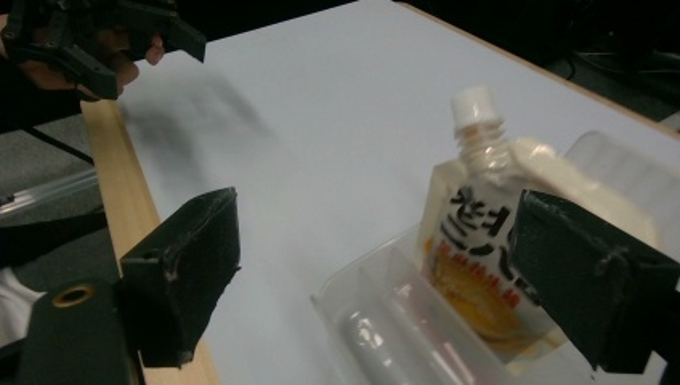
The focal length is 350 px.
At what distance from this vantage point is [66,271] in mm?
350

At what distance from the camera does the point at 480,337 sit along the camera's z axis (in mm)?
190

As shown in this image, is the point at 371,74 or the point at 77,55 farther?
the point at 371,74

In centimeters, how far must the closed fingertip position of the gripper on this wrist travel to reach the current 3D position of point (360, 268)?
10.9

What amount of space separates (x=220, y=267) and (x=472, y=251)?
130 millimetres

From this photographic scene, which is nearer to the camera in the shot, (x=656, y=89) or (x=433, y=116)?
(x=433, y=116)

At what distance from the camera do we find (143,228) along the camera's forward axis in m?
0.334

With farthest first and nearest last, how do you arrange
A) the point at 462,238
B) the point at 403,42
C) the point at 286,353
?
the point at 403,42
the point at 286,353
the point at 462,238

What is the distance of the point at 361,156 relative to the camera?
0.370 metres

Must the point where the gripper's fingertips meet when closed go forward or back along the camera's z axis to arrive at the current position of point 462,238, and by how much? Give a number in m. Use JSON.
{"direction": "forward", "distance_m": 0.059}

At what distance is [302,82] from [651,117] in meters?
1.616

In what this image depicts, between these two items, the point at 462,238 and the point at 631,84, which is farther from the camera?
the point at 631,84

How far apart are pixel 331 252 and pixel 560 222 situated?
229mm

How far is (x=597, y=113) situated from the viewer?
407mm

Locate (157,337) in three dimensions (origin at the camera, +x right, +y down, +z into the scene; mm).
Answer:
(-34, 27, 64)

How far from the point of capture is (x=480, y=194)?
0.153m

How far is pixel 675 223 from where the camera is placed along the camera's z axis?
0.225 meters

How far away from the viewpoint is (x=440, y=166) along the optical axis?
173 millimetres

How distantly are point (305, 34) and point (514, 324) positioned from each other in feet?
1.739

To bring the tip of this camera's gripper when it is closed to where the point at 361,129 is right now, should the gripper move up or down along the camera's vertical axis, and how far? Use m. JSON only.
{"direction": "up", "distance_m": 0.079}

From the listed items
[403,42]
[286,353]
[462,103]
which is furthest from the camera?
[403,42]

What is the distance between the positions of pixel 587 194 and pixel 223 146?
0.348 m

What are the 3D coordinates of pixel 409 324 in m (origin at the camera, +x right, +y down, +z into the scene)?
(0.050, 0.095, 0.248)

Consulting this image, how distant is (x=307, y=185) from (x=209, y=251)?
270 mm

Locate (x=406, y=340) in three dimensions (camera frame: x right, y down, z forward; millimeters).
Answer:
(47, 103, 241)

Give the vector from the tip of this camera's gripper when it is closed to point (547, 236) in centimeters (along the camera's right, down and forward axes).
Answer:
(3.9, 0.4, -3.3)

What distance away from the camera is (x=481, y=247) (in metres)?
0.166
